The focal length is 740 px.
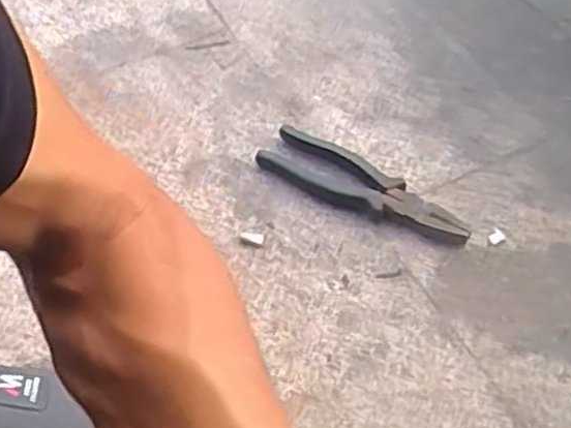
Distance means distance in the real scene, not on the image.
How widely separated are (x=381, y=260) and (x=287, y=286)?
80 mm

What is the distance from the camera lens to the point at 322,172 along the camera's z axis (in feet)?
2.13

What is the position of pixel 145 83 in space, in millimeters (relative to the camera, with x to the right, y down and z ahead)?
(-144, -134, 764)

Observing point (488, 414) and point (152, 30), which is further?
point (152, 30)

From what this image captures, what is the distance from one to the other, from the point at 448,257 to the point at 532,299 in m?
0.07

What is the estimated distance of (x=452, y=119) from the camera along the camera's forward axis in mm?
702

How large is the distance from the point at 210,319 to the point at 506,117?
47.5 cm

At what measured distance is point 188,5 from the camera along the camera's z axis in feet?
2.72

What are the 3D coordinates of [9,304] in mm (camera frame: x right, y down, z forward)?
(-219, 72, 588)

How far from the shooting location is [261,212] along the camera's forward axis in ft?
2.09

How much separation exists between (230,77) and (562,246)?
0.36m

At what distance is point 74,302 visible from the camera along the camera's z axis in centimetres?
30.9

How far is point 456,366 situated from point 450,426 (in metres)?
0.05

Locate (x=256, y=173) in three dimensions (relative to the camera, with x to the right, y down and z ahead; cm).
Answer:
(-2.6, -3.7, 66.6)

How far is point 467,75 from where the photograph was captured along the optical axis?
2.419ft

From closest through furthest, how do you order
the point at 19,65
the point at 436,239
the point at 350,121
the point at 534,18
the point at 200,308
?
the point at 19,65
the point at 200,308
the point at 436,239
the point at 350,121
the point at 534,18

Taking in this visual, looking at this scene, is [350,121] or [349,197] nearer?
[349,197]

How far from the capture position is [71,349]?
1.035ft

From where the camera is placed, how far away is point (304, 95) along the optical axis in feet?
2.40

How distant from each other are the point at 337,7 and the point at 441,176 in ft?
0.87

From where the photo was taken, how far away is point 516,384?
0.53 metres

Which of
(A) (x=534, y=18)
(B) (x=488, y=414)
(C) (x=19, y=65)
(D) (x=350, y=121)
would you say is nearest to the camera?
(C) (x=19, y=65)

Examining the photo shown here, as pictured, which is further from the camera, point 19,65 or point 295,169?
point 295,169
